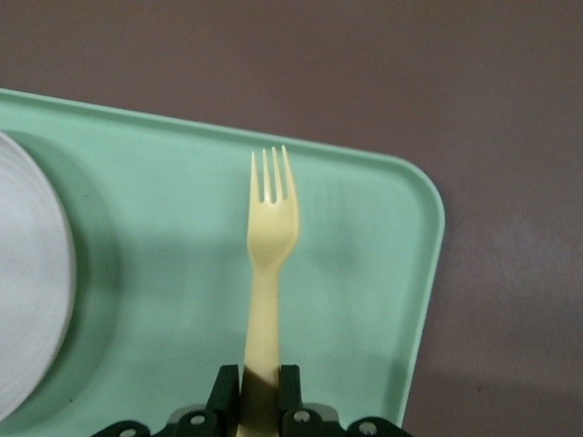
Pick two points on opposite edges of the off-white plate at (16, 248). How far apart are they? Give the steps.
Physical size ≈ 14.6 cm
Opposite edges: (17, 145), (17, 406)
Size in the image = 406 - 145 = 261 px
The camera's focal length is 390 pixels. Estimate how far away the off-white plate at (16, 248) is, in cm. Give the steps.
Distance from the camera = focal length · physical size / size in the image = 390 · 14.6 / 261 = 21.8 cm
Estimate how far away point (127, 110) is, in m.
0.23
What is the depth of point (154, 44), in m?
0.24
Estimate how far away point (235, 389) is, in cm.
14.7
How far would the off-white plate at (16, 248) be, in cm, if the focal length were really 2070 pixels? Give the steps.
Distance from the camera = focal length · physical size / size in the image = 2070 · 14.6 / 261 = 115.8 cm
